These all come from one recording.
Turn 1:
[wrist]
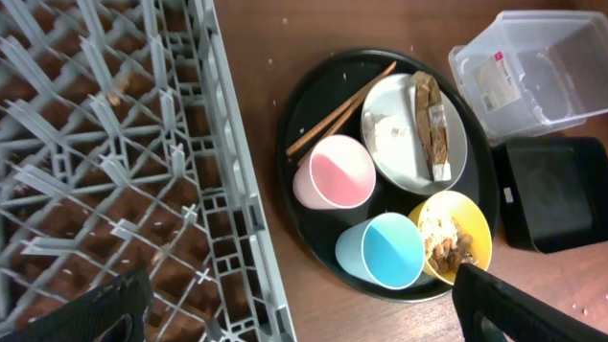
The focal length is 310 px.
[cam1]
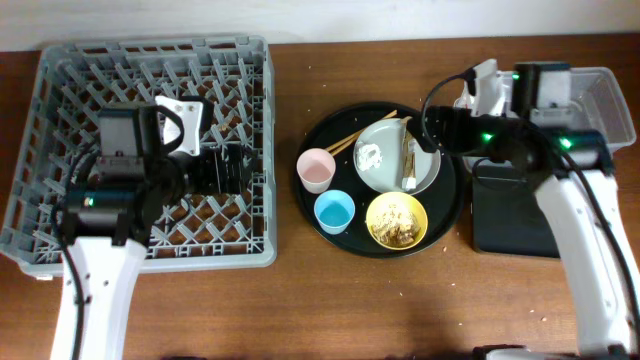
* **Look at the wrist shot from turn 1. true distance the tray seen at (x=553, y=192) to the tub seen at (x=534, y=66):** 27.3 cm
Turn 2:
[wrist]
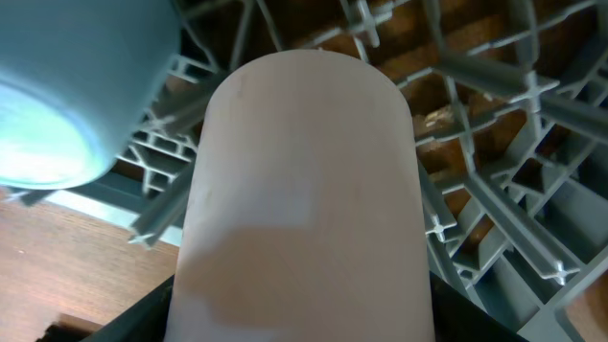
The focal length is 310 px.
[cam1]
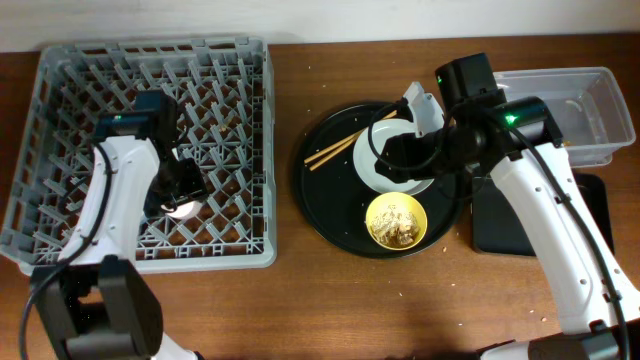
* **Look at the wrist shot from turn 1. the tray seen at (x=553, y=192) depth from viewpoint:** 55.4 cm
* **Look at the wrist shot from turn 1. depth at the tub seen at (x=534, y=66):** 64.2 cm
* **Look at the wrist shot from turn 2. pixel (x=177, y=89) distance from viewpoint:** 18.3 cm
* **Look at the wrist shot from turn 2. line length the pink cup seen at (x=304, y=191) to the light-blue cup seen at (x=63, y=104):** 8.4 cm
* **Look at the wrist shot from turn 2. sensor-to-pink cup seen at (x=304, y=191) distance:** 6.8 cm
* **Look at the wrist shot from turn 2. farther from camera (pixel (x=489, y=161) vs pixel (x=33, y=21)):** pixel (x=489, y=161)
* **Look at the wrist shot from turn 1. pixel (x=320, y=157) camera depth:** 35.7 cm
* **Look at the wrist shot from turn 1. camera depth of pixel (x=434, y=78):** 50.1 cm
